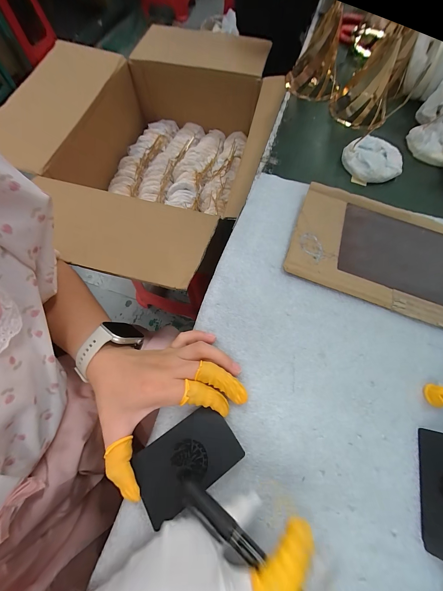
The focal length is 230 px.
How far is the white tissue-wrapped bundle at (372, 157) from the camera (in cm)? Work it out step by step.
Edges: (341, 160), (402, 160)
True span ≈ 9.0 cm
Span in the image = 402 - 341 = 61 px
Depth = focal length × true span / span in the image = 230 × 9.0 / 61 = 33.9 cm
